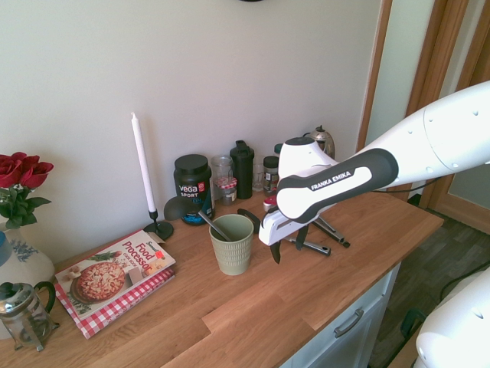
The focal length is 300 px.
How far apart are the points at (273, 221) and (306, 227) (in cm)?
15.9
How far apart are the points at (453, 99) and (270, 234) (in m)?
0.460
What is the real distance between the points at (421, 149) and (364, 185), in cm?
9.6
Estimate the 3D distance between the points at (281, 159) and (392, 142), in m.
0.275
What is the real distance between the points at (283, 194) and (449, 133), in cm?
29.0
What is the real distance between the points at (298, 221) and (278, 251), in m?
0.226
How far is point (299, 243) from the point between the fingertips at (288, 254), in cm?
4.5
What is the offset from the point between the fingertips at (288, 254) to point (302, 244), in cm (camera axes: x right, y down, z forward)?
4.3, -2.5, 0.7
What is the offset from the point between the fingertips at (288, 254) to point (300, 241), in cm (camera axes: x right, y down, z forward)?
3.5, -3.7, 0.1
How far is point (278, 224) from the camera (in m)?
0.748
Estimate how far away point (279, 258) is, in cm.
82.6
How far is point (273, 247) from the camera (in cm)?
80.8
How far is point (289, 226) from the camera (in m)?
0.779
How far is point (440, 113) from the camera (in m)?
0.420
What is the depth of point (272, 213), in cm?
73.6
